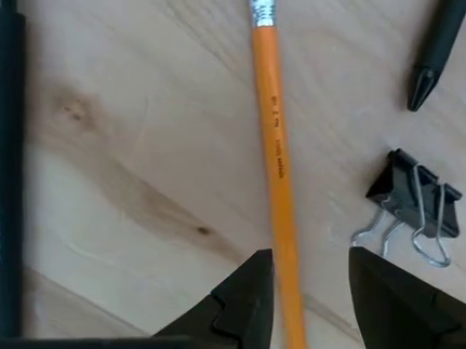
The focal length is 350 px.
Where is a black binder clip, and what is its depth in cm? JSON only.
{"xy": [409, 193], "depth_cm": 12.2}
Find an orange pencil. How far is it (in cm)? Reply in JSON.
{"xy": [265, 34], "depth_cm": 10.8}
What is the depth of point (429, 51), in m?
0.115
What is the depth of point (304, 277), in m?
0.135
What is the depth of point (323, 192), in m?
0.127
